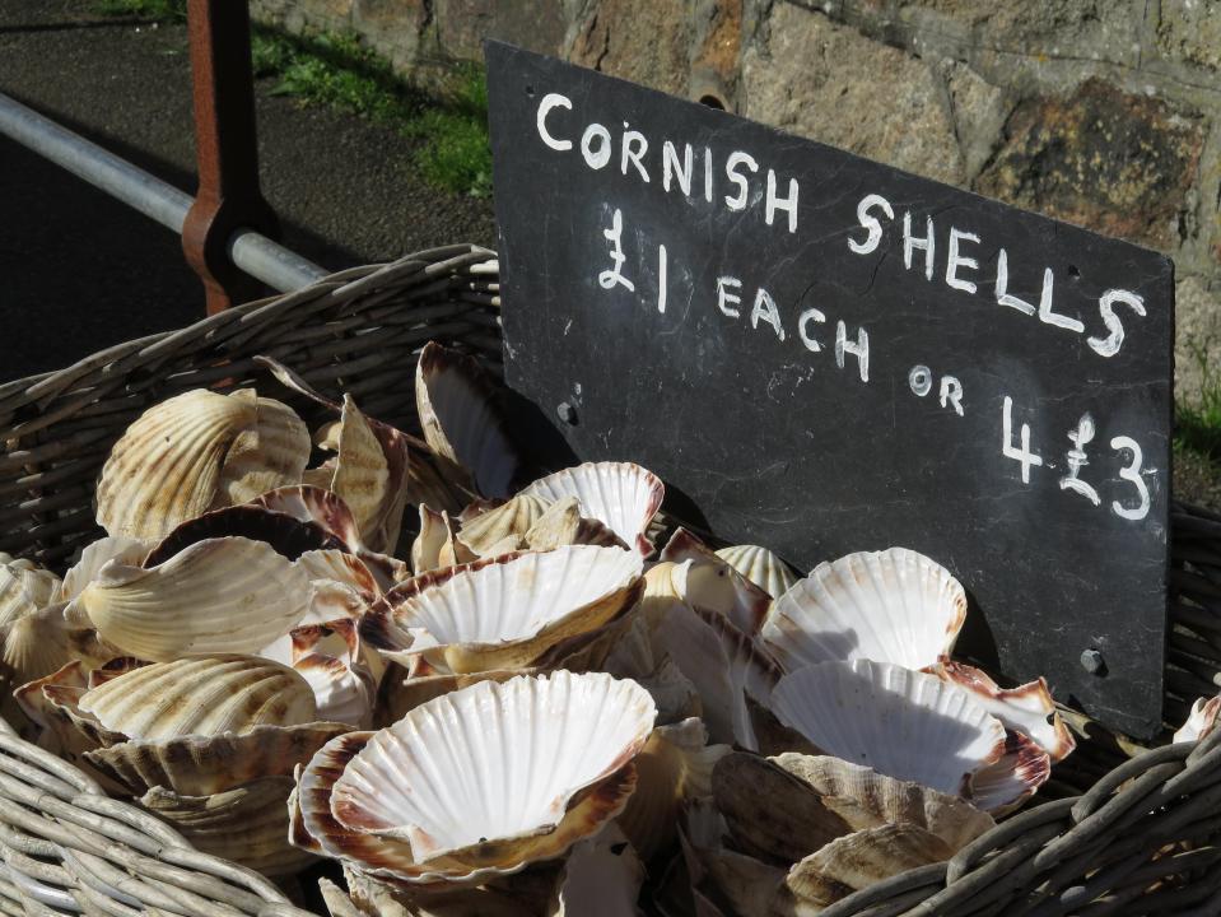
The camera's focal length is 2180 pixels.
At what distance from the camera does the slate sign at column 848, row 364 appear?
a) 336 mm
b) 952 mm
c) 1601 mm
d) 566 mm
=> b
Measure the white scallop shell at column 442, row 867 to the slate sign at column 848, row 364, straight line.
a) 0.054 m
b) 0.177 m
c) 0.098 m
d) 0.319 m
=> d
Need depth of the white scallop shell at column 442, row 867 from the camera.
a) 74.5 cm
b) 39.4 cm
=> a
